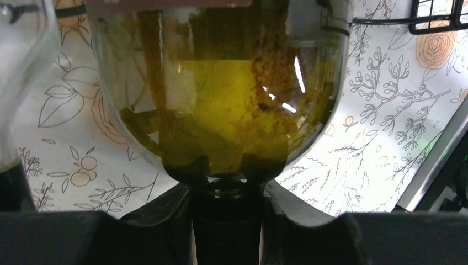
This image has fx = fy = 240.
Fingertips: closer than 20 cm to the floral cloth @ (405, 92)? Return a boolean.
true
